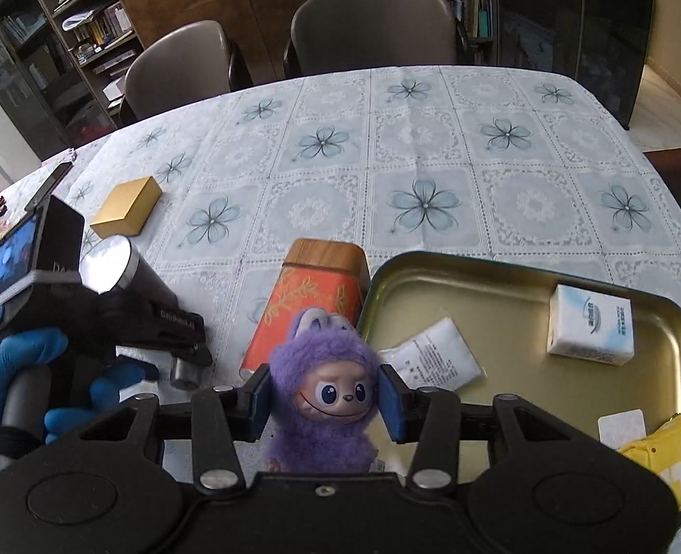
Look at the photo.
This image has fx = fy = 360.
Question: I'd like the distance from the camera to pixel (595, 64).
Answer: 1.273 m

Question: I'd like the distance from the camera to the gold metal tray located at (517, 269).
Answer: 0.272 m

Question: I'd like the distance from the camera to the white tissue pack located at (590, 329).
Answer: 0.232 m

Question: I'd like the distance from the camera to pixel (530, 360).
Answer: 0.258 m

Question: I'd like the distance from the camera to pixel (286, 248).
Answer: 0.374 m

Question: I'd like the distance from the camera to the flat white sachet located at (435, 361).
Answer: 0.247 m

